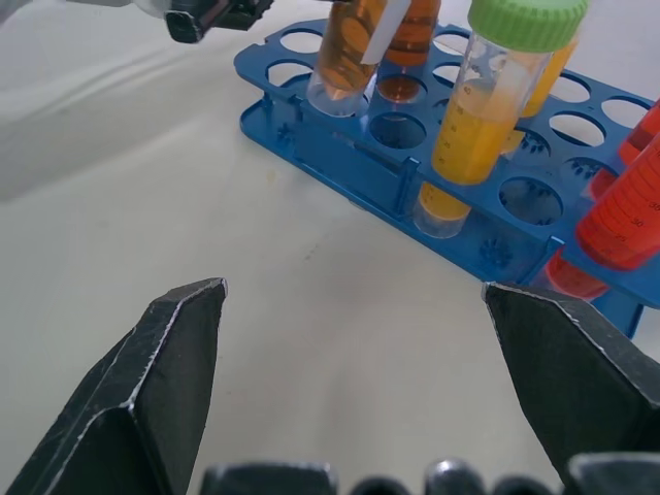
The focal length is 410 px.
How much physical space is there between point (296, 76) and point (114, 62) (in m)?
0.156

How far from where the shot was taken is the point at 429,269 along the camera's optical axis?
0.704ft

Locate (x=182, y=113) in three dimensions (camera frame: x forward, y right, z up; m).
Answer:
(0.267, -0.094, 0.087)

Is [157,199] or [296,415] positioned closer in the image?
[296,415]

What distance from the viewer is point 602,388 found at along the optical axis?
0.206 ft

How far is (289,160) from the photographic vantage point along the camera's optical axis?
0.810 feet

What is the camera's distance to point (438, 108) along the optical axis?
0.221 metres

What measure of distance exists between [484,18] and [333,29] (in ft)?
0.226

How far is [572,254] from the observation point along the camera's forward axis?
17.2 cm

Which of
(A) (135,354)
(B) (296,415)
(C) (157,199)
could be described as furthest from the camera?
(C) (157,199)

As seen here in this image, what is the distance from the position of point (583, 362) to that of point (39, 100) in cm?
32.7

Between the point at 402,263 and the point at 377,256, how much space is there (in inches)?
0.53

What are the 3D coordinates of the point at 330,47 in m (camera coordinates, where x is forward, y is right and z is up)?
(0.183, 0.002, 0.090)

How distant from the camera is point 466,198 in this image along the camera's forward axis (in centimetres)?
18.4

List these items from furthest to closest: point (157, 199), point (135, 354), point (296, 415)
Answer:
point (157, 199) → point (296, 415) → point (135, 354)

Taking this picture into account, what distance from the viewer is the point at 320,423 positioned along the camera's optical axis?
0.538ft

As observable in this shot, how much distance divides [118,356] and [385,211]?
0.180 m

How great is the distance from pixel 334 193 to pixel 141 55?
190 mm

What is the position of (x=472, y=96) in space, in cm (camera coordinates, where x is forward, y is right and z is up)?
(15.5, 5.7, 5.8)

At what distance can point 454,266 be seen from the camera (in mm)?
217

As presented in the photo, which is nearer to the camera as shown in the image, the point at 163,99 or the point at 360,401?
the point at 360,401

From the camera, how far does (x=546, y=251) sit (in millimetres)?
177
